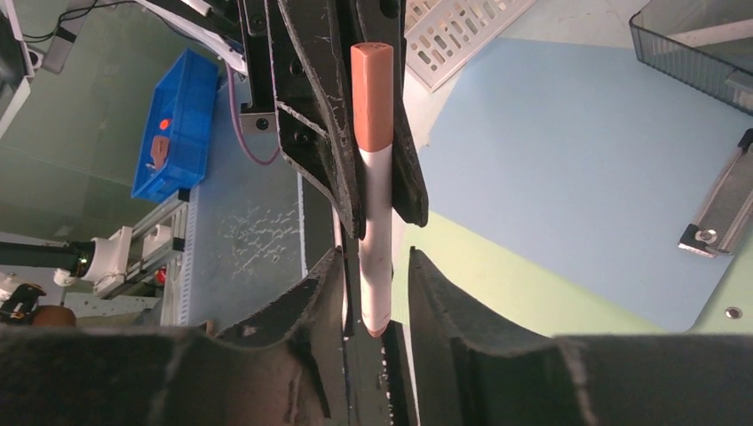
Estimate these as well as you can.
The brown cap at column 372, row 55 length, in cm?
3.2 cm
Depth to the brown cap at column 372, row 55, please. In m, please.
0.108 m
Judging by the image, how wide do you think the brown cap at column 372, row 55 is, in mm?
12 mm
